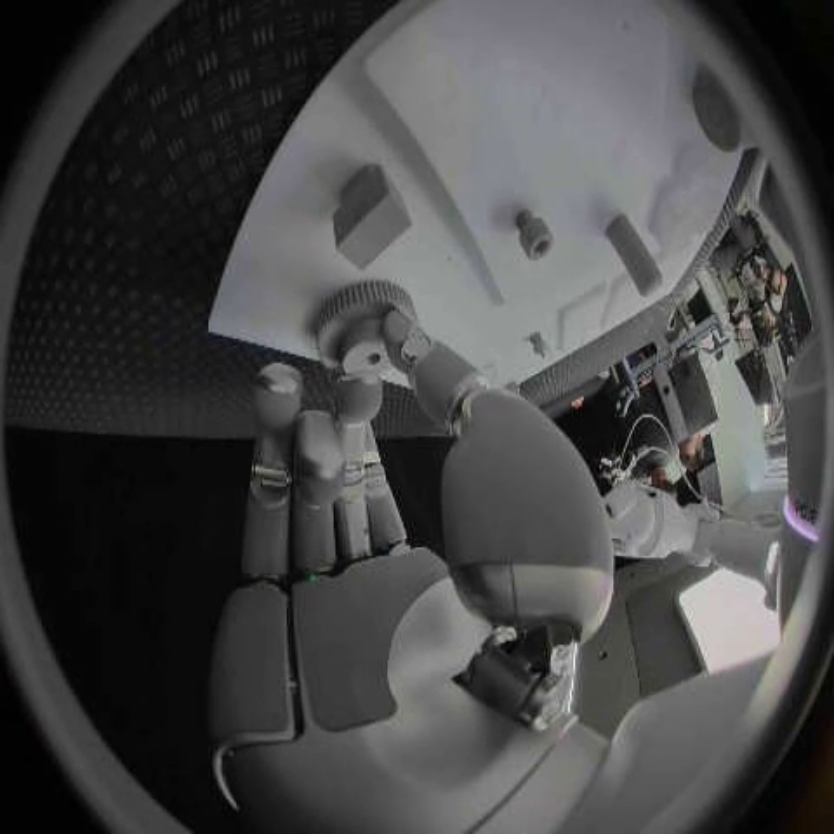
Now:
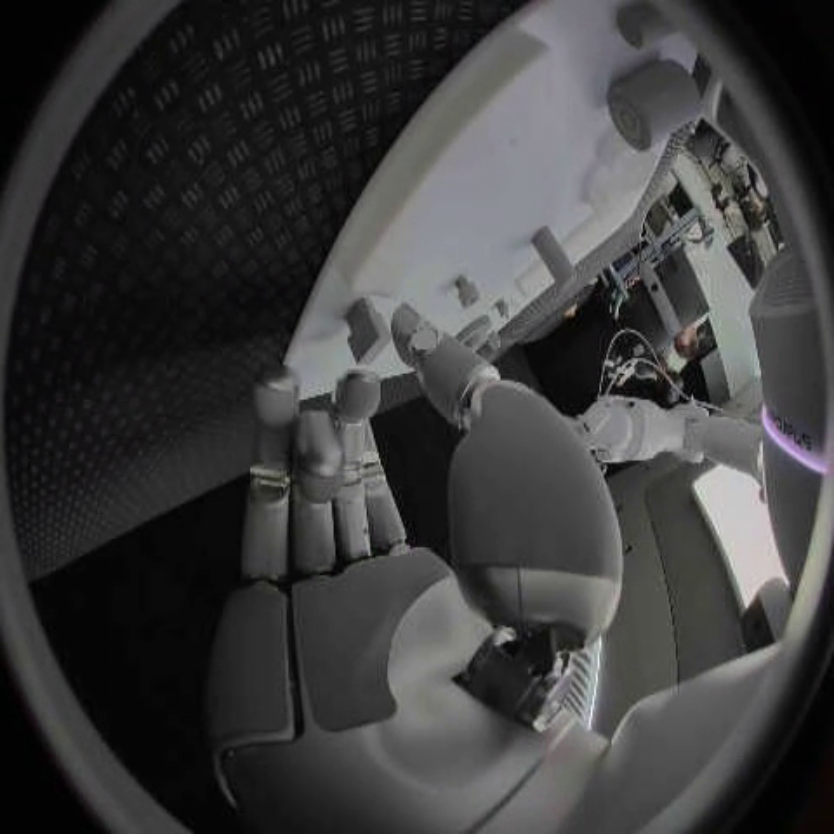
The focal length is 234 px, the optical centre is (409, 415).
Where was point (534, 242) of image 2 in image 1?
[609, 234]
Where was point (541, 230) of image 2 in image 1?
[619, 219]
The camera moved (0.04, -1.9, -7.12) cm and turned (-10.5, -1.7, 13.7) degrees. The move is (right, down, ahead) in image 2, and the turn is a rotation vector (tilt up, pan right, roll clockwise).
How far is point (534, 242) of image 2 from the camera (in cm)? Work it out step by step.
In image 1: (609, 234)
Lens distortion: too large to triangulate
Depth by eye: about 13.5 cm
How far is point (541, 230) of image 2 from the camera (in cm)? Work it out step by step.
In image 1: (619, 219)
Lens distortion: too large to triangulate
Depth by eye: about 12.7 cm
